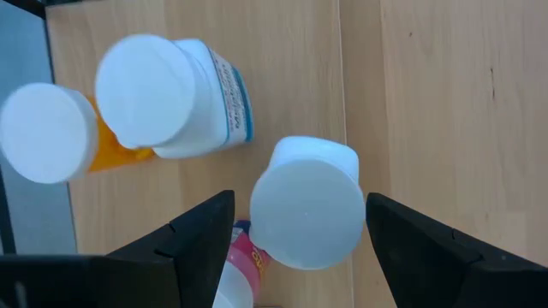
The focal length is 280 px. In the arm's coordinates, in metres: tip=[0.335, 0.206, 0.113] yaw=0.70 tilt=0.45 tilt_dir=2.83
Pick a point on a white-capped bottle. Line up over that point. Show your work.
White-capped bottle: pixel (309, 209)
Spot straight below the gripper: (302, 204)
Offset right in the image ≈ 0.004 m
Offset up in the image ≈ 0.000 m
Image right, in the arm's axes = (cos(yaw), sin(yaw)) = (cos(0.70), sin(0.70)) = (0.765, 0.644)
Image up, in the arm's axes = (-sin(yaw), cos(yaw)) = (-0.644, 0.765)
Move = offset right * image right + offset up * image up = 0.004 * (0.765, 0.644) + 0.000 * (-0.644, 0.765) = (0.003, 0.003) m
New position = tip + move = (0.335, 0.206) + (0.003, 0.003) = (0.338, 0.209) m
Distance to move = sqrt(0.003^2 + 0.003^2) = 0.004 m
Lined up already (within 0.02 m)? 0.004 < 0.02, so yes
